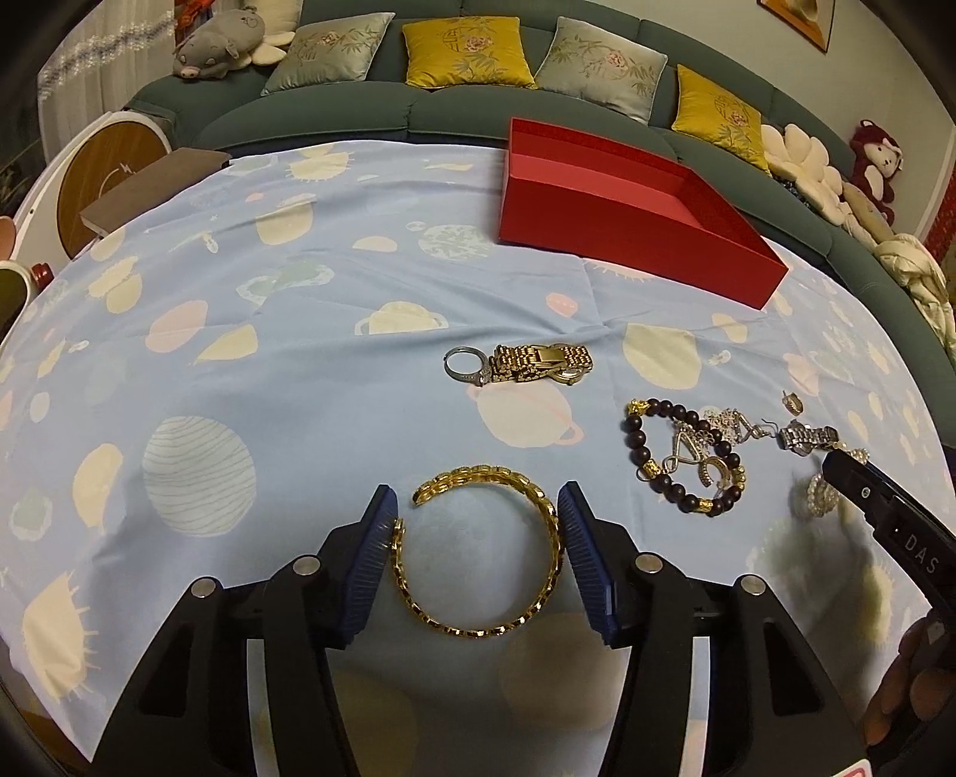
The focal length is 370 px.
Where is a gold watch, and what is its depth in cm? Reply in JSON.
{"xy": [541, 361], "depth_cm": 16.6}
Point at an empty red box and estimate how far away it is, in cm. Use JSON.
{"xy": [627, 239], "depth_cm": 22.1}
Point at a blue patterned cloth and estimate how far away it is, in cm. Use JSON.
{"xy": [269, 335], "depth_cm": 14.8}
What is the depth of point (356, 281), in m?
0.195
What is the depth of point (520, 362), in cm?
16.5
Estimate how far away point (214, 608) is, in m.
0.054
